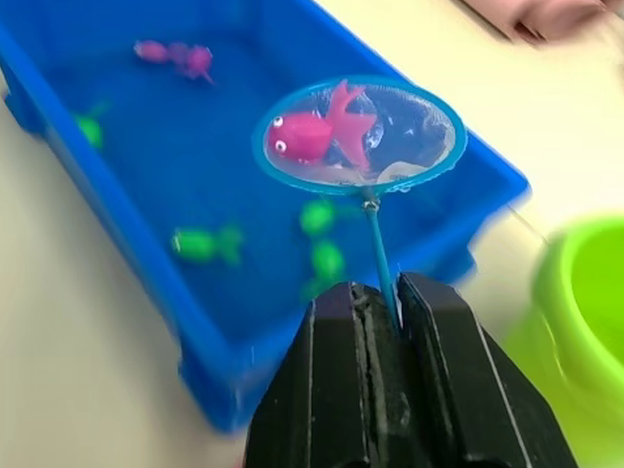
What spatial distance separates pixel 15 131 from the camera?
1.132 feet

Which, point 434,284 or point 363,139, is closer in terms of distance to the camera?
point 434,284

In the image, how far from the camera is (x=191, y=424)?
0.253 m

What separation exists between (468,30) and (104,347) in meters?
0.464

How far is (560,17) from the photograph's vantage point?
0.553 m

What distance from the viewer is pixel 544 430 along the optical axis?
0.058 meters

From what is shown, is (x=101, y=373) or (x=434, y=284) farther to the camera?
(x=101, y=373)

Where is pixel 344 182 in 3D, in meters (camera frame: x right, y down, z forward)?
(0.011, -0.018, 0.175)

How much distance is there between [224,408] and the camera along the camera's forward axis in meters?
0.249

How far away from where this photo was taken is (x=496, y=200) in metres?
0.247

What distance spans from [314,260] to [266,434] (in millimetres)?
235

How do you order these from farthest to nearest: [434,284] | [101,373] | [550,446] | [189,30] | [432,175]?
[189,30] → [101,373] → [432,175] → [434,284] → [550,446]

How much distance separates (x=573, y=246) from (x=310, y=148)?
0.409 feet

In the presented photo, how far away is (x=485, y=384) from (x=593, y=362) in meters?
0.159

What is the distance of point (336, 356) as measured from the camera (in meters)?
0.066

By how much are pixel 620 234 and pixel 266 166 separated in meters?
0.172

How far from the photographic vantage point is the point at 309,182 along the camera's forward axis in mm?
177

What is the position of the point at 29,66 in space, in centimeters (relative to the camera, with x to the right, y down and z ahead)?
(-14.7, -8.7, 27.7)

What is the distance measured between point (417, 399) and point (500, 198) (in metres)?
0.206

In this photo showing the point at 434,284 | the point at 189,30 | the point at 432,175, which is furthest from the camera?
the point at 189,30

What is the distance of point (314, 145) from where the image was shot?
0.188 meters

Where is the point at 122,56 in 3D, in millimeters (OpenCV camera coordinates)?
(-132, -124, 371)

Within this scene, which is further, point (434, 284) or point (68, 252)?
point (68, 252)
